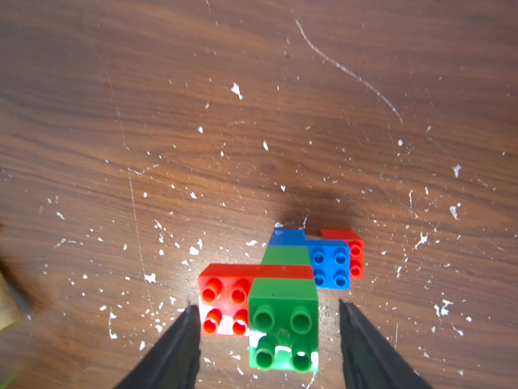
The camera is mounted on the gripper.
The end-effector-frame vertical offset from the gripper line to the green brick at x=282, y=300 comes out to 0.3 inches up.
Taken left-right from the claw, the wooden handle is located 11.6 inches to the left.
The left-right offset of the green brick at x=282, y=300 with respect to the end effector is 0.3 inches to the right.
